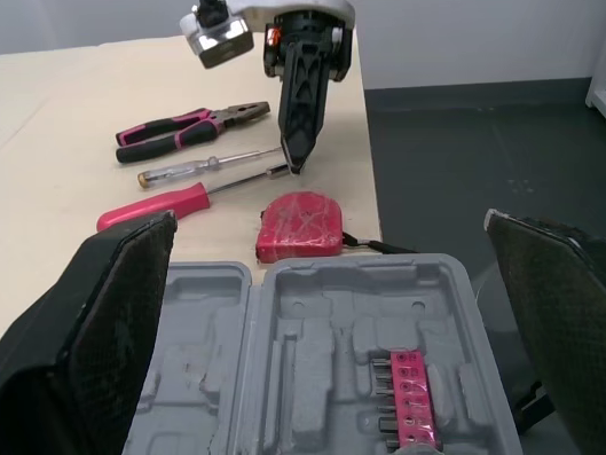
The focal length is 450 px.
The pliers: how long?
It's 153 mm long.
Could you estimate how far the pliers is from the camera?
It's about 455 mm away.
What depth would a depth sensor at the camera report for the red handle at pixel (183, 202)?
It's about 355 mm away.
